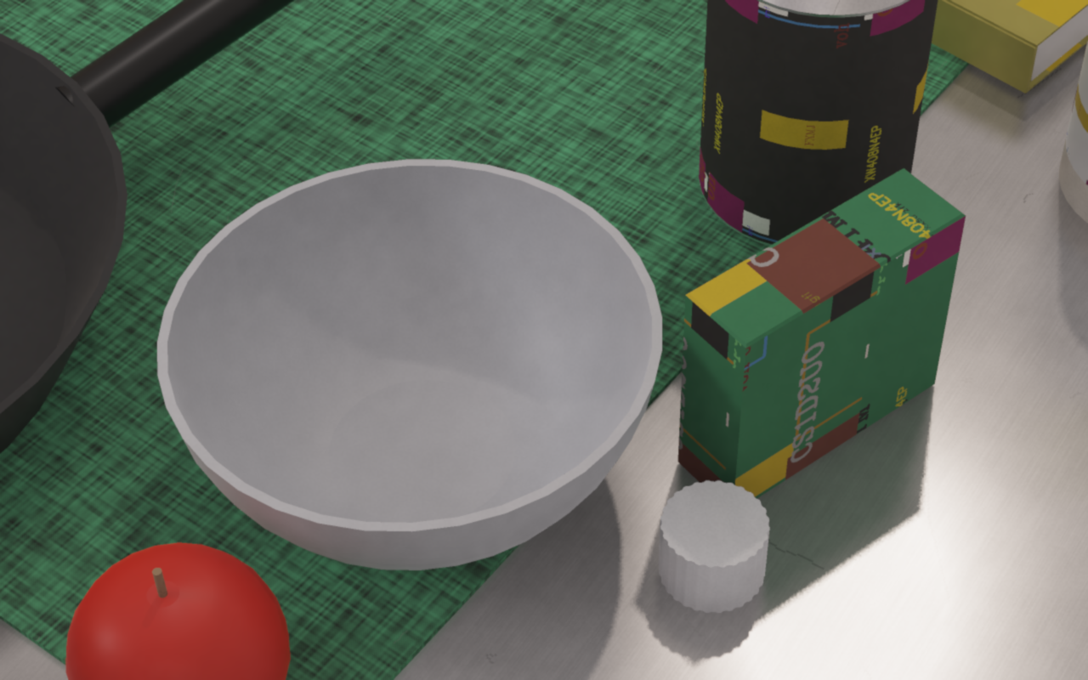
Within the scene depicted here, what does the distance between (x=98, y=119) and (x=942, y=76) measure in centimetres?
31.0

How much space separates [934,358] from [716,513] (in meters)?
0.100

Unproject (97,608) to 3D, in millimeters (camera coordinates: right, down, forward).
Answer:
(-119, 72, 547)

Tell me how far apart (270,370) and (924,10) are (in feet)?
0.770

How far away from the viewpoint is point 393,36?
78.9 centimetres

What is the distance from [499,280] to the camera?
0.664m

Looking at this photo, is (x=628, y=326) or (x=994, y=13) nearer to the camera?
(x=628, y=326)

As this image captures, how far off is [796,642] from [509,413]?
4.71 inches

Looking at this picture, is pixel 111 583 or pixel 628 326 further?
pixel 628 326

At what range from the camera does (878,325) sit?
617 millimetres

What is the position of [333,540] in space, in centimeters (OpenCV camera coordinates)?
(-5.8, 5.5, 56.2)

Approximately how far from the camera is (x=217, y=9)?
717 millimetres

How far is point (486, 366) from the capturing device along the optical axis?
66.4 cm

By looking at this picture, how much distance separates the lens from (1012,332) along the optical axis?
2.235 feet

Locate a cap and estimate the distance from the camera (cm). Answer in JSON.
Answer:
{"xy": [713, 546], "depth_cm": 59.6}

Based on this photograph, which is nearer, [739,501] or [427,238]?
[739,501]

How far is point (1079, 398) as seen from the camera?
661 mm

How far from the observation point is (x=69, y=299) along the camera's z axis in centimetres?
68.7
